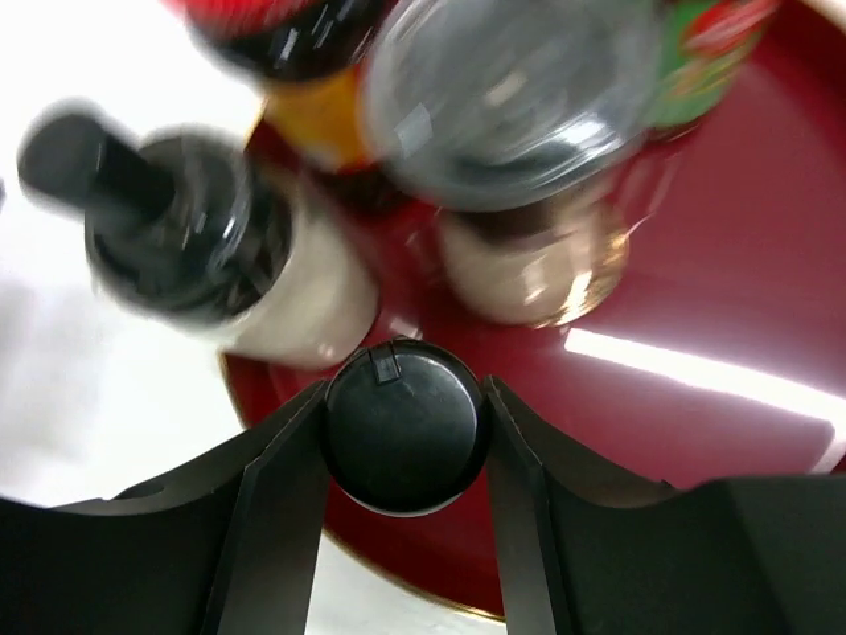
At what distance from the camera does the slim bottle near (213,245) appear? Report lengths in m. The depth of the slim bottle near (213,245) is 0.133 meters.
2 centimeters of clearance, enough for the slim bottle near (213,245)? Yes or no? no
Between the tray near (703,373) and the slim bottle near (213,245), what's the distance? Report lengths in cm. From the tray near (703,373) to the slim bottle near (213,245) it is 19.1 centimeters.
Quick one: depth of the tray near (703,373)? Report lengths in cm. The tray near (703,373) appears at a camera distance of 21.2 centimeters.
